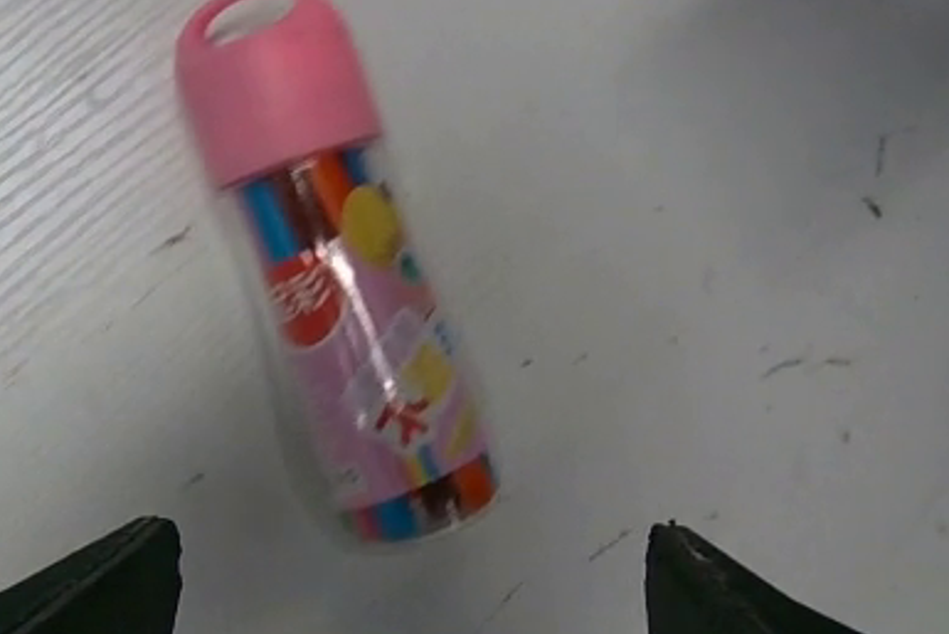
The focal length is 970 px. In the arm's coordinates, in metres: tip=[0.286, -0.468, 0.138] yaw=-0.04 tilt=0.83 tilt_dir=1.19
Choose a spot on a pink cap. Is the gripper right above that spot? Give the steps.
Pink cap: at (277, 92)
Going straight down, the gripper lands at: (274, 446)
Offset right in the picture ≈ -0.005 m
Offset up in the picture ≈ 0.083 m
Picture right, in the arm's axes = (cos(yaw), sin(yaw)) = (cos(-0.04), sin(-0.04)) = (0.999, -0.040)
Picture up, in the arm's axes = (-sin(yaw), cos(yaw)) = (0.040, 0.999)
Move = offset right * picture right + offset up * picture up = -0.005 * (0.999, -0.040) + 0.083 * (0.040, 0.999) = (-0.002, 0.083) m
Target = tip + move = (0.286, -0.468) + (-0.002, 0.083) = (0.284, -0.385) m
Length of the move = sqrt((-0.002)^2 + 0.083^2) = 0.083 m
Lined up (within 0.02 m)? 0.083 >= 0.02, so no
